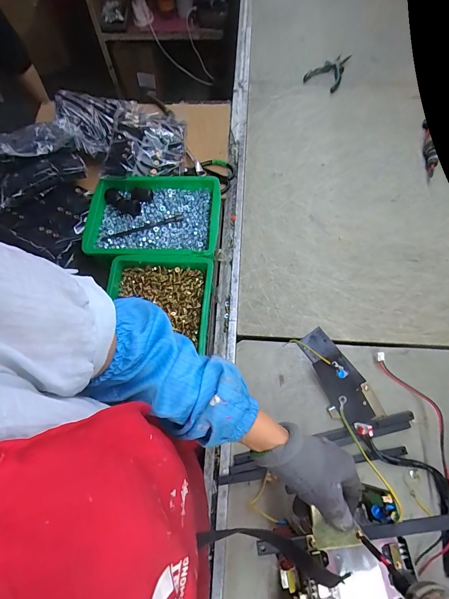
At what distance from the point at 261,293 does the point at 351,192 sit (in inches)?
12.68

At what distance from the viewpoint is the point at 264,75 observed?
0.87 metres

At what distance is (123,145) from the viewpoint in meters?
0.63

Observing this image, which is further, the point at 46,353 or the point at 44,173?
the point at 44,173

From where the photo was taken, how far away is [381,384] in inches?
21.34

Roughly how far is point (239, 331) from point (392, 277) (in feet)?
1.04

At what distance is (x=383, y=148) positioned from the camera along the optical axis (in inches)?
30.08

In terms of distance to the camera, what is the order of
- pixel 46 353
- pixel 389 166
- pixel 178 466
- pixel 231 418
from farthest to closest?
1. pixel 389 166
2. pixel 231 418
3. pixel 178 466
4. pixel 46 353

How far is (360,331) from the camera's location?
22.77 inches

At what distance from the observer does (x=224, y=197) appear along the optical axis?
698 millimetres

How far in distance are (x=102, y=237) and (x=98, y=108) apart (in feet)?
1.03

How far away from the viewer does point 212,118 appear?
75.5 cm

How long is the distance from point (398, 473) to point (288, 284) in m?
0.35

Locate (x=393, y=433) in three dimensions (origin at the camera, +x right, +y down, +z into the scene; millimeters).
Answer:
(264, 210, 503)

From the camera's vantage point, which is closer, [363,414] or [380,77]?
[363,414]

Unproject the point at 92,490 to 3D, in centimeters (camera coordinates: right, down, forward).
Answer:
(-7.2, 10.4, 17.6)

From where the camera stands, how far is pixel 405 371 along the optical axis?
0.55 m

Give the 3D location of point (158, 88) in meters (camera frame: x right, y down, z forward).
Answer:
(-0.358, -1.141, 1.740)

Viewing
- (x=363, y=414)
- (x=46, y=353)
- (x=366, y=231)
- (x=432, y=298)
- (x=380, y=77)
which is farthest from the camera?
(x=380, y=77)

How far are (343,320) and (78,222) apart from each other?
543mm

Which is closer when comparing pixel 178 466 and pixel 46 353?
pixel 46 353

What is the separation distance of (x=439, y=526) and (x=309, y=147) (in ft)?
2.41

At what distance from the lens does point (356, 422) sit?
1.672ft
